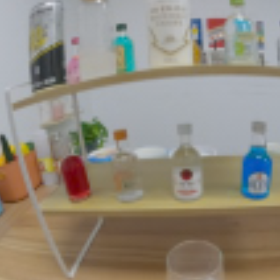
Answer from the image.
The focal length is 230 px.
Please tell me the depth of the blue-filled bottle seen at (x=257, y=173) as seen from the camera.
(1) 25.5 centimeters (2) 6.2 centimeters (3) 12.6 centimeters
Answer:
(1) 25.5 centimeters
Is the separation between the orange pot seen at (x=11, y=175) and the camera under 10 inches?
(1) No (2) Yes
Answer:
(1) No
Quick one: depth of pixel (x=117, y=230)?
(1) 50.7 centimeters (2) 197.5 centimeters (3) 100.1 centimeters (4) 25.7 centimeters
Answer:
(1) 50.7 centimeters
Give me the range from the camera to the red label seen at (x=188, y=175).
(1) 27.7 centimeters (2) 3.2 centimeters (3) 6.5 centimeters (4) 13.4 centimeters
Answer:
(1) 27.7 centimeters
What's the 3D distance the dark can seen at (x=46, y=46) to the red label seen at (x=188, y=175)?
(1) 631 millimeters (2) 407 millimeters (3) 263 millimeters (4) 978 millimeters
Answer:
(3) 263 millimeters
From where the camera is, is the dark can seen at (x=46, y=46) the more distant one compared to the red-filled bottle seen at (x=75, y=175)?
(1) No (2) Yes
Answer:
(1) No
